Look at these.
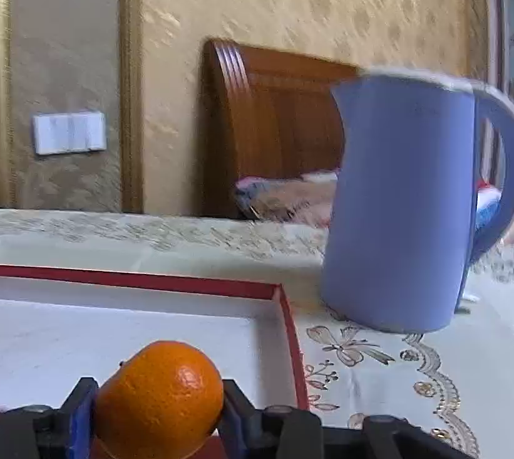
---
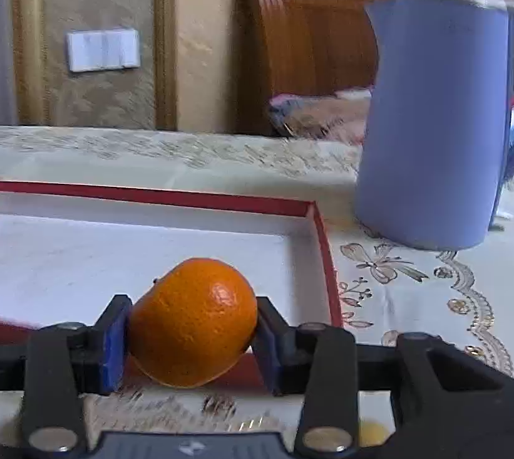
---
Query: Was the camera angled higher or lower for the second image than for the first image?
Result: Lower
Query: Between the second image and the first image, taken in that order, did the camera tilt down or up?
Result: Up
